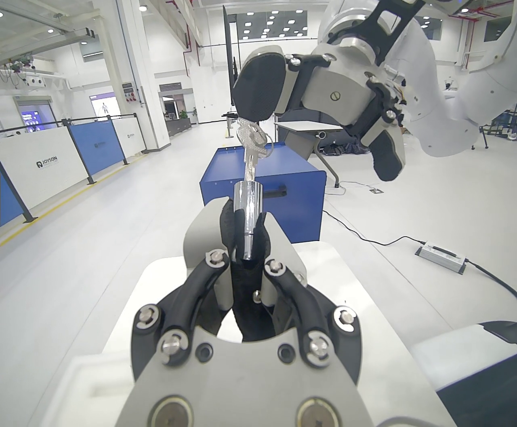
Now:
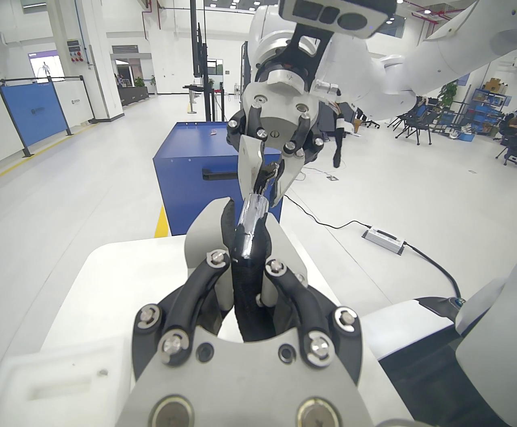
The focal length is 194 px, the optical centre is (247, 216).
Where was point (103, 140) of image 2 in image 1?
[153, 168]
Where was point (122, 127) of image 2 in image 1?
[169, 155]
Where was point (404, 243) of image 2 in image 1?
[465, 261]
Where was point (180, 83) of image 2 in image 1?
[218, 112]
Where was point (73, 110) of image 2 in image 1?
[128, 143]
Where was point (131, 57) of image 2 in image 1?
[175, 93]
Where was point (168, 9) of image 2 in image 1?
[206, 46]
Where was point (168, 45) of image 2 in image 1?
[207, 79]
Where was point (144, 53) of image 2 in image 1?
[186, 89]
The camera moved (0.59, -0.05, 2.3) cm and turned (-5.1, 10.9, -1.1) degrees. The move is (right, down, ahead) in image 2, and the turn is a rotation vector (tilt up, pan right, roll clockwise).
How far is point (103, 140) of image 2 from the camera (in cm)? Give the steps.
Same point in image 1: (153, 168)
Lens distortion: too large to triangulate
Estimated depth: about 354.1 cm
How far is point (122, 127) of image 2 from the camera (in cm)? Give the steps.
Same point in image 1: (169, 155)
Lens distortion: small
Without the rotation = (169, 155) rotated by (5.1, -10.9, 1.1) degrees = (120, 126)
Disparity in x = 120 - 122 = -2 px, too small to triangulate
Estimated depth: about 437.7 cm
